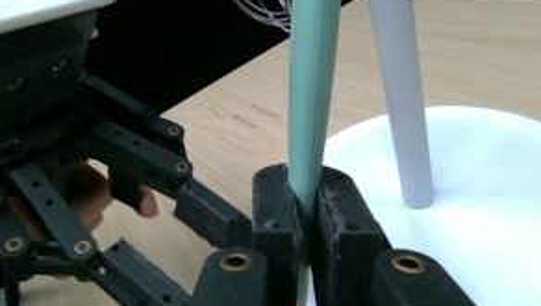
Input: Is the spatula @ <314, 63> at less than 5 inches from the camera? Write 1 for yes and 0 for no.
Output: 1
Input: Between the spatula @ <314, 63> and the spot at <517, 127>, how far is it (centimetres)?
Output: 26.7 centimetres
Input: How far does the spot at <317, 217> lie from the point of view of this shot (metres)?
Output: 0.087 metres
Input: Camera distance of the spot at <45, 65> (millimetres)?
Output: 161 millimetres
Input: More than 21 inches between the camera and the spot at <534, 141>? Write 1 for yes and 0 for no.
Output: 0
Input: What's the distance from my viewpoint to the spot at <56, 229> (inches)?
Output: 5.5 inches
